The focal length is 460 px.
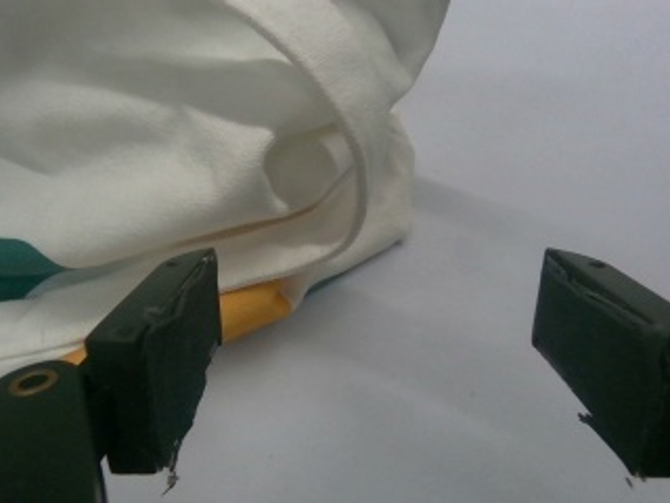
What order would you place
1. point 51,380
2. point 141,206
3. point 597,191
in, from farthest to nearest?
1. point 597,191
2. point 141,206
3. point 51,380

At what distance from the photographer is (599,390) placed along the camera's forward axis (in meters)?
0.078

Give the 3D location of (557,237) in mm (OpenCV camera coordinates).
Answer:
(96, -6, 194)

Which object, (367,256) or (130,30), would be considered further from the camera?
(367,256)

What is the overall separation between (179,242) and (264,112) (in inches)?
1.99

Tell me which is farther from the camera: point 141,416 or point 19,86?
point 19,86

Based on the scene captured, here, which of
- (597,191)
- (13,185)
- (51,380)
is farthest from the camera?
(597,191)

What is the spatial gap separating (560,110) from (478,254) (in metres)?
0.103

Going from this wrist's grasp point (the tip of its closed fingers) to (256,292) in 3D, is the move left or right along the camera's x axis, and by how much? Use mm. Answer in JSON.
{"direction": "left", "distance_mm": 36}

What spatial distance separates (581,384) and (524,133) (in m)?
0.175

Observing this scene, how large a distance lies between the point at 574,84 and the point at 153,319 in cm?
25.6

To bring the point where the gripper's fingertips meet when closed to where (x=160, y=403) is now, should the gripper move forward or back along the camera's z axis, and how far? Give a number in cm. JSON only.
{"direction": "back", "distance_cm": 4.4}

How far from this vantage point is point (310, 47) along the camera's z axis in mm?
108

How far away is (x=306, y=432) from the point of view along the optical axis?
15.8 centimetres

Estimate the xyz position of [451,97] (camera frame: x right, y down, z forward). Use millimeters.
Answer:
(63, -83, 245)

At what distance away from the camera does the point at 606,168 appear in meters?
0.213

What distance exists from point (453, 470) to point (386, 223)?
9.5cm

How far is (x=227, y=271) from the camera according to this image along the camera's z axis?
14.8 centimetres

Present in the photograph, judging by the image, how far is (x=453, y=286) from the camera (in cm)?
18.5

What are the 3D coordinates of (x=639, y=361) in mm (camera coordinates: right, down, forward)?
(46, 17, 68)

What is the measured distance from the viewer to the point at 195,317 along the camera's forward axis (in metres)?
0.083

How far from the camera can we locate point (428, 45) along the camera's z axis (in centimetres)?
16.7

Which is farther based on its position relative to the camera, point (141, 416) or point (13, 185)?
point (13, 185)

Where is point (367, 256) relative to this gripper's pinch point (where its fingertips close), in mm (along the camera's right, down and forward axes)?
(4, -4, 77)

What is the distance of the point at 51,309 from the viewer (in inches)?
7.18

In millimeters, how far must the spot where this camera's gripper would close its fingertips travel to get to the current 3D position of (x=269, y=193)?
43

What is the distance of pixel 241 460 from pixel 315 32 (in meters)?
0.134
